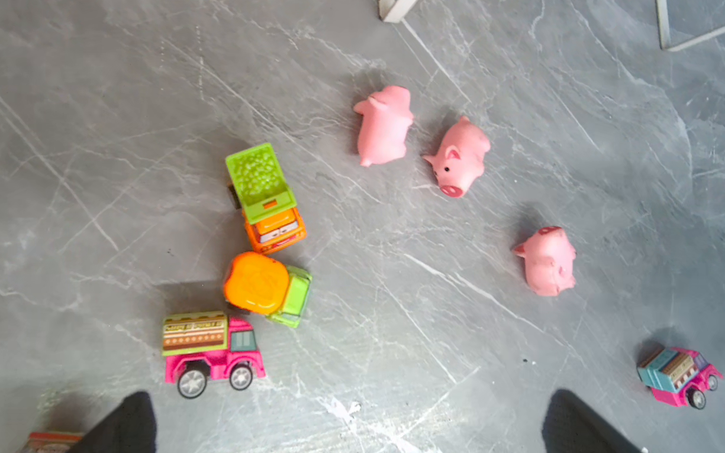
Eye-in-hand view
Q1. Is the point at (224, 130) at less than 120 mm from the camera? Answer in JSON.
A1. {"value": false}

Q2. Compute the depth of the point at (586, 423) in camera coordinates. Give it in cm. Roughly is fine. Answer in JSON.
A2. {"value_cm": 9}

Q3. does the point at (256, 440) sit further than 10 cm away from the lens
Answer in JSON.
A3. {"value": true}

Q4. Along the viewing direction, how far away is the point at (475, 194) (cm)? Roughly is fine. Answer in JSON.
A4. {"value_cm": 28}

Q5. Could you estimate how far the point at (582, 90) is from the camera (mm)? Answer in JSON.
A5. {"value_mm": 322}

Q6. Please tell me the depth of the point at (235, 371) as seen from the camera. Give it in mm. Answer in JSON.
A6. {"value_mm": 199}

